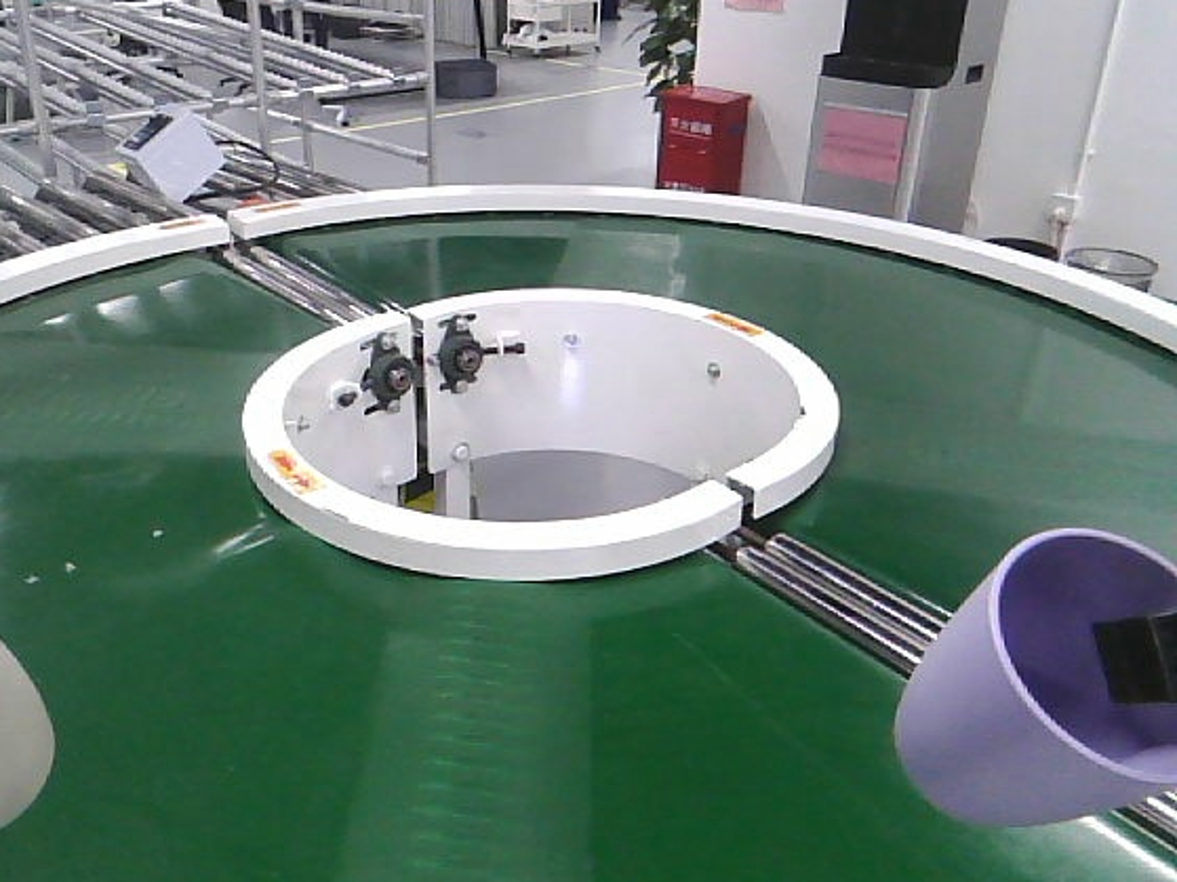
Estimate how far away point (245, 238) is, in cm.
170.7
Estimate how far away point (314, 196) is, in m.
1.788
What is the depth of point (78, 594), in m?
0.875
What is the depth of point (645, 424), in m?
1.410
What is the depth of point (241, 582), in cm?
87.3
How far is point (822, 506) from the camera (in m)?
0.992
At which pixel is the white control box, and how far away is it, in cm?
(182, 150), 208.0 cm
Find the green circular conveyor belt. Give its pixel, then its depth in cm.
(260, 712), 74.0 cm
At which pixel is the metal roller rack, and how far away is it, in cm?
(26, 49), 221.7 cm
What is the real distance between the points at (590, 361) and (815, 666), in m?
0.679
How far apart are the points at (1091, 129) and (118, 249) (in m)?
3.050
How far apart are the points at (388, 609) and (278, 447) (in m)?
0.237
